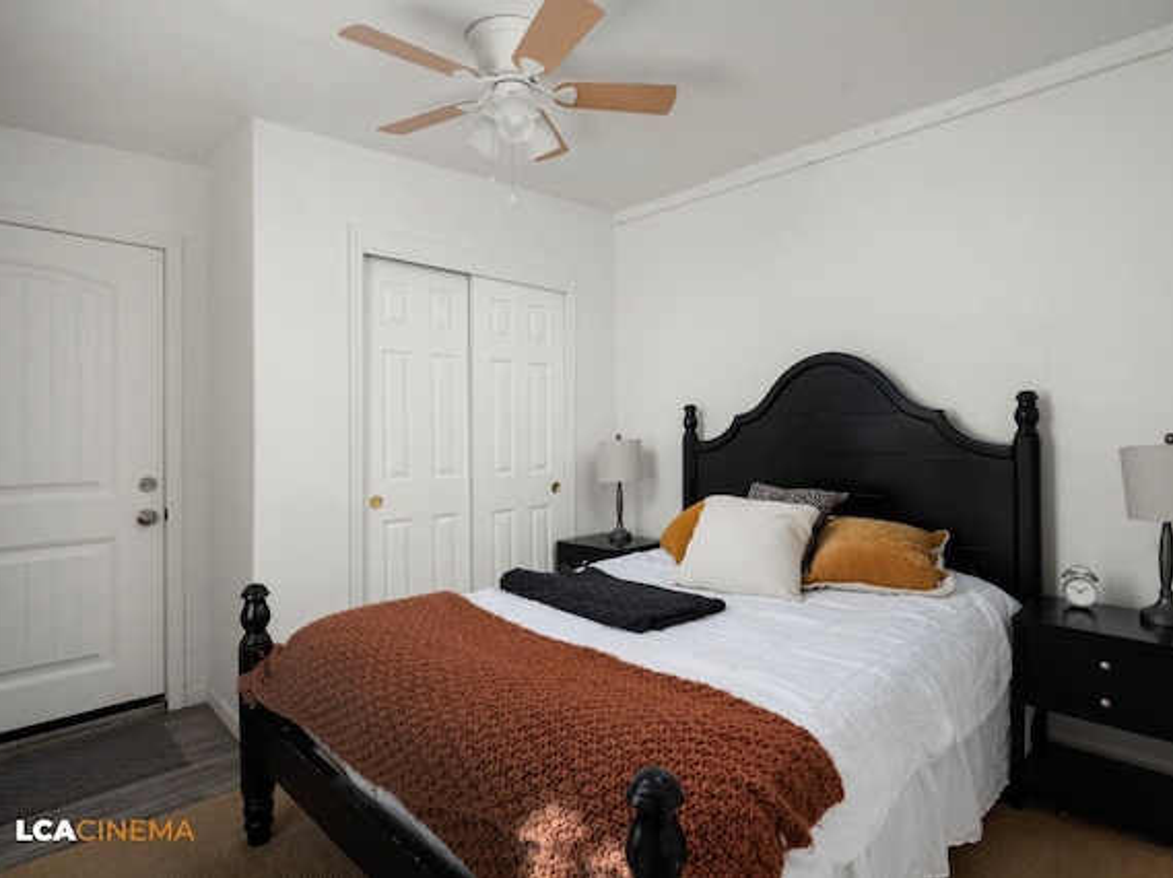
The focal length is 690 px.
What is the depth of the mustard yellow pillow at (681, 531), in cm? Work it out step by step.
Edge pixels: (700, 500), (676, 562)
True size: about 29.0 cm
Apparent size = sqrt((700 - 676)^2 + (562 - 500)^2) = 66 px
Depth = focal length * true size / apparent size = 690 * 29.0 / 66 = 303.2 cm
